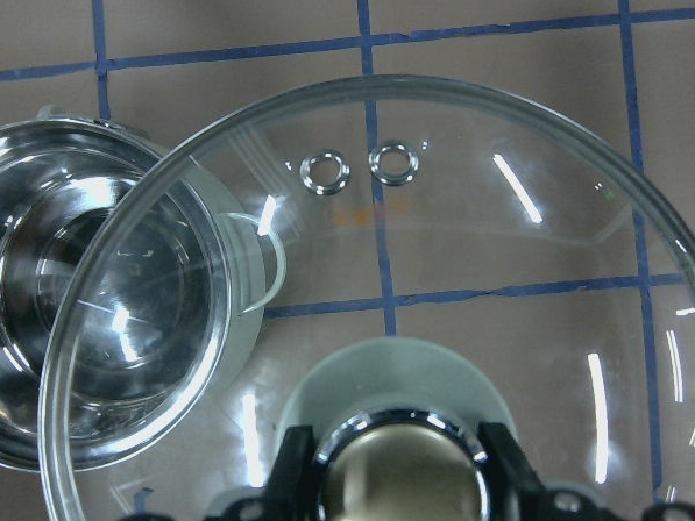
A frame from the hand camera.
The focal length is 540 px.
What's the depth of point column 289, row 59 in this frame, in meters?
0.490 meters.
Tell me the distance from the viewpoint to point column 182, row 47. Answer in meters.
0.492 meters.
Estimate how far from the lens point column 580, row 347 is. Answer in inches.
19.3 inches.
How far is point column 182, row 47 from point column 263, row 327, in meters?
0.265 meters.
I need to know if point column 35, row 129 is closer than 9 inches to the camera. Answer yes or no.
No.
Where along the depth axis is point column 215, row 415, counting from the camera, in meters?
0.464 meters.
